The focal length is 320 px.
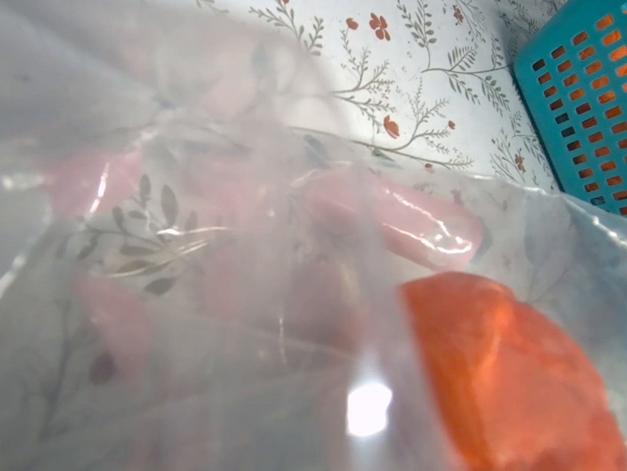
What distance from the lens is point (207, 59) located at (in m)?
0.114

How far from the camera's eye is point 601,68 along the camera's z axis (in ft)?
0.768

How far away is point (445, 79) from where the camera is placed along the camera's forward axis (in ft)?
0.704

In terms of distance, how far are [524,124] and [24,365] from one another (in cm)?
32.8

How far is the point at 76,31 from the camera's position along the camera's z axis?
8.9 centimetres

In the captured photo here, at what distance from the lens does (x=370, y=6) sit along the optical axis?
184 mm

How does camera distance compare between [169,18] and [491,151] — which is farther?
[491,151]

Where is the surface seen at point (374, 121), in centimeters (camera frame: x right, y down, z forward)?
(2.9, -5.3, 16.2)

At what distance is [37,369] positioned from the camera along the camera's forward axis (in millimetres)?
69

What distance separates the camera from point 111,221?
0.084m

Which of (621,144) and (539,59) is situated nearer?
(621,144)

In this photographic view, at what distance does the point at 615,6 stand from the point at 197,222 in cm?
28.8

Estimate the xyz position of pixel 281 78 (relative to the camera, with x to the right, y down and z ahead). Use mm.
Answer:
(-14, -61, 133)

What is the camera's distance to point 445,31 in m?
0.231

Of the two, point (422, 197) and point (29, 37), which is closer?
point (29, 37)

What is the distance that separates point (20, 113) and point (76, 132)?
13 millimetres

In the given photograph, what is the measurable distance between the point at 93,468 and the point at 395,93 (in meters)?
0.187

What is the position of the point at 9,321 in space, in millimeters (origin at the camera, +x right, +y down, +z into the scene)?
(-69, 18, 68)

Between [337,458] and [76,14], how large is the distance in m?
0.148

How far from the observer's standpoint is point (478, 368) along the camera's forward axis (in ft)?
0.297

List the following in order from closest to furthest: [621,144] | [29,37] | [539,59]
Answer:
[29,37] → [621,144] → [539,59]

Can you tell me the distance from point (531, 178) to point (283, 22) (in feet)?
0.697

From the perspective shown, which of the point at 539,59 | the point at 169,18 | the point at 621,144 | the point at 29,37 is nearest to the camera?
the point at 29,37
